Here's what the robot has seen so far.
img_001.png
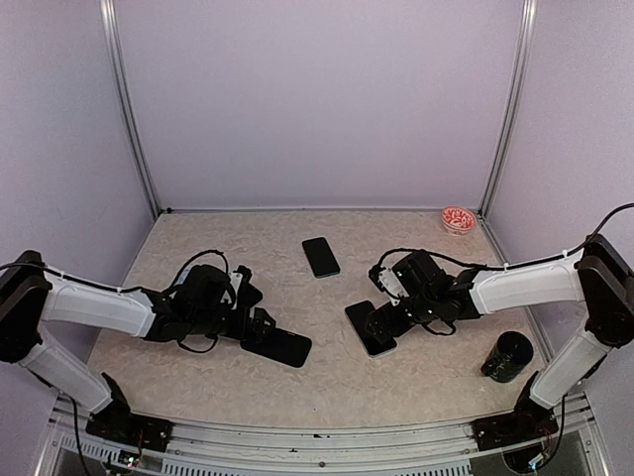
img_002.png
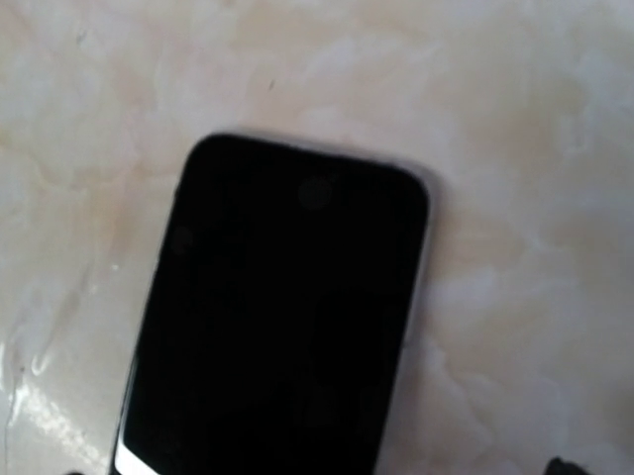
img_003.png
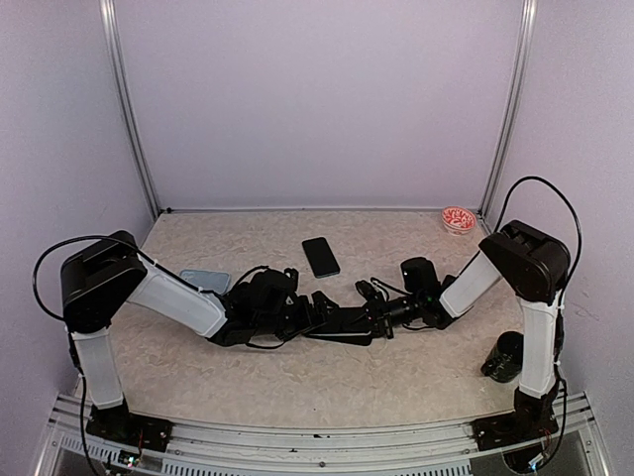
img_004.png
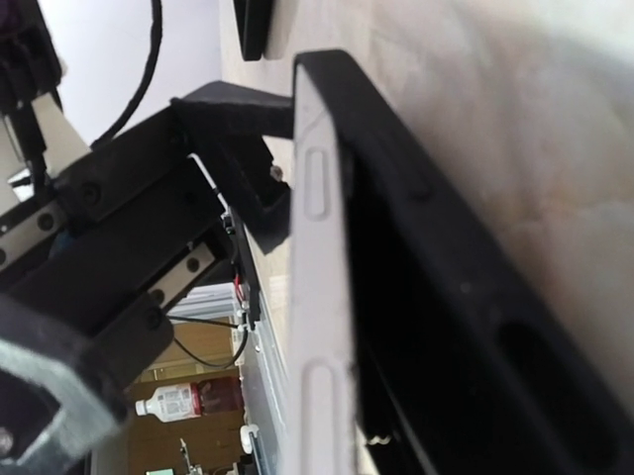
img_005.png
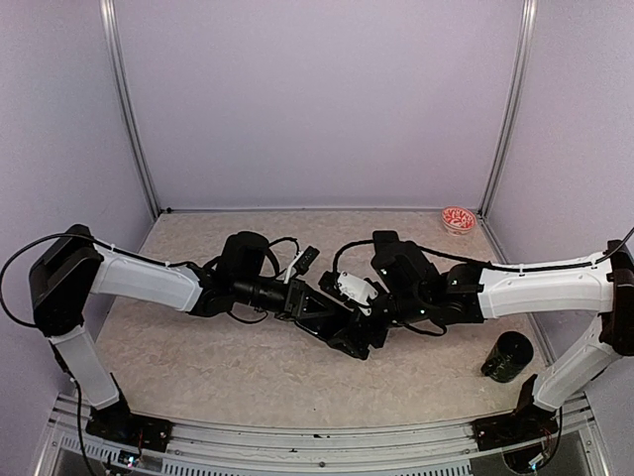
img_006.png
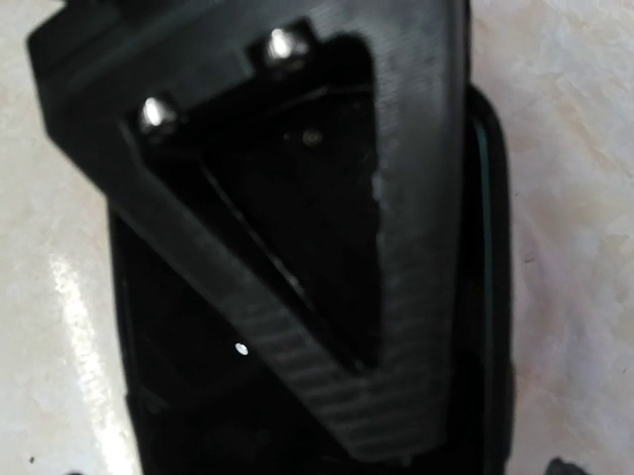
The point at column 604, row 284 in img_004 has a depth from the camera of 0.066 metres.
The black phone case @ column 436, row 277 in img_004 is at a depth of 0.066 metres.
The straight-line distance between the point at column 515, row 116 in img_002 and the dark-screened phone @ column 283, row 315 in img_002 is 0.093 metres.
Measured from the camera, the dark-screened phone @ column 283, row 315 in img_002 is 0.132 metres away.
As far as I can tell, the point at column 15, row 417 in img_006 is 0.212 metres from the camera.
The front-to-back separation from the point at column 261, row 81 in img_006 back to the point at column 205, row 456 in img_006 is 0.031 metres.
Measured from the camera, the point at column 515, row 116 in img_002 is 0.148 metres away.
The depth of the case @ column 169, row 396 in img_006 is 0.098 metres.
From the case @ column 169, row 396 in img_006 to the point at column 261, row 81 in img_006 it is 0.066 metres.
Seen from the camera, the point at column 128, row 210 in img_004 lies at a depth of 0.166 metres.
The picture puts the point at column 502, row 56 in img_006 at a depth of 0.292 metres.
